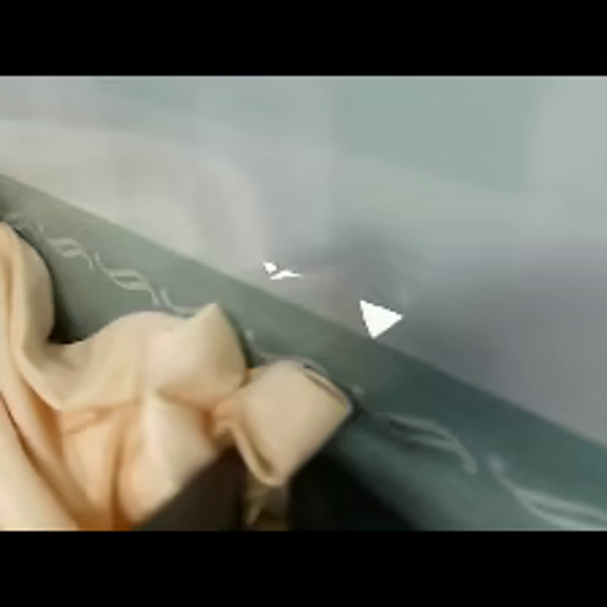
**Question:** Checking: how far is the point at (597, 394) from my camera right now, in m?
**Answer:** 0.118 metres.

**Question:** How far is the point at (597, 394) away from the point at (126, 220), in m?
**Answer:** 0.152 metres.

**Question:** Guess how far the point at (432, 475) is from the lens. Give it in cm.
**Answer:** 16.5 centimetres.

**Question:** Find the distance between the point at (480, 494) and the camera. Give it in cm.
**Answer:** 15.6 centimetres.

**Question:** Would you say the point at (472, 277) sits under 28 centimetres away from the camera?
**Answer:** Yep.

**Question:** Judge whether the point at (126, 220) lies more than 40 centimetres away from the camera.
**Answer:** Nope.

